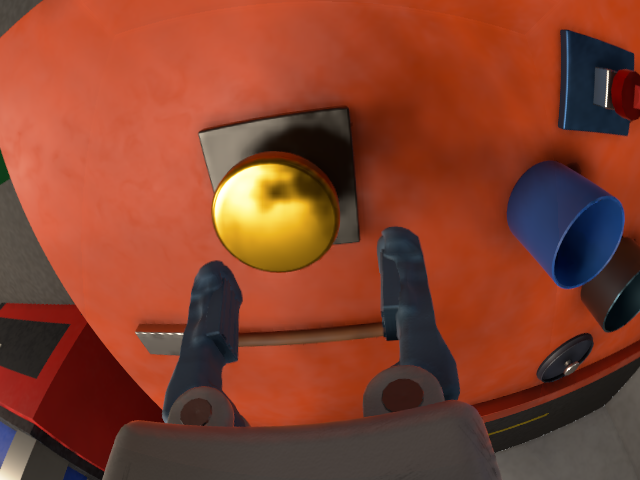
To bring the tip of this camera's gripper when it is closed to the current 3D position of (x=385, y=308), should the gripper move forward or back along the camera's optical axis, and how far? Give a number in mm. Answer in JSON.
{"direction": "back", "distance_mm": 38}

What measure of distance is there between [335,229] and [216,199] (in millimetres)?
73

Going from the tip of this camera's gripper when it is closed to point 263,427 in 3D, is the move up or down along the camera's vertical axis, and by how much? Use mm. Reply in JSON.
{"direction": "down", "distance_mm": 22}

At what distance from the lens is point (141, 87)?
187mm

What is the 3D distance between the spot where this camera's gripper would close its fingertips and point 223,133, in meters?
0.132

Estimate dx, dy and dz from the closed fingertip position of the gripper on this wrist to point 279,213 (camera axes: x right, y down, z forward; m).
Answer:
(-0.018, -0.027, 0.054)

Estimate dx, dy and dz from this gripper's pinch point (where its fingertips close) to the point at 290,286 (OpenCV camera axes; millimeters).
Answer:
(-22, 33, 167)

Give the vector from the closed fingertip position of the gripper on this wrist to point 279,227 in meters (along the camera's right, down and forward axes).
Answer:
(-0.018, -0.019, 0.059)

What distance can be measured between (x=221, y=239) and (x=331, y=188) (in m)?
0.076

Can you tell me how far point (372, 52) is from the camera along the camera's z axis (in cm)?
18.1

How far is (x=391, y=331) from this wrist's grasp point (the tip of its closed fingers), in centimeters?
4.7

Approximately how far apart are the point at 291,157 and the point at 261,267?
7.5 cm

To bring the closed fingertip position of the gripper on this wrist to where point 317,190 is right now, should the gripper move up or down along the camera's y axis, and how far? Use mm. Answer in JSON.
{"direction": "up", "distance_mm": 39}

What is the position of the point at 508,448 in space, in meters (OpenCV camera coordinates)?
(2.917, 3.227, 3.277)

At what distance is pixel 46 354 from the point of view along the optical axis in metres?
1.142

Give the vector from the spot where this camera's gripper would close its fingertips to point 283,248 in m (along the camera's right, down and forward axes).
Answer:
(-0.017, -0.006, 0.067)

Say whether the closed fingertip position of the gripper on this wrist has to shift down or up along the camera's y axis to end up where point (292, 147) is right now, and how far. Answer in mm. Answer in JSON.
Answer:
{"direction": "up", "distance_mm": 76}

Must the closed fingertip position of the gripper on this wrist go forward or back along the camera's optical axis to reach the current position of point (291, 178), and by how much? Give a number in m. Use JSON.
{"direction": "forward", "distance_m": 0.042}

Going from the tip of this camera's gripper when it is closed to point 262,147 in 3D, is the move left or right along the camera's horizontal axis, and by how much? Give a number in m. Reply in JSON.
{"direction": "left", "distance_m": 0.035}

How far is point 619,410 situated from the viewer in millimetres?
2732
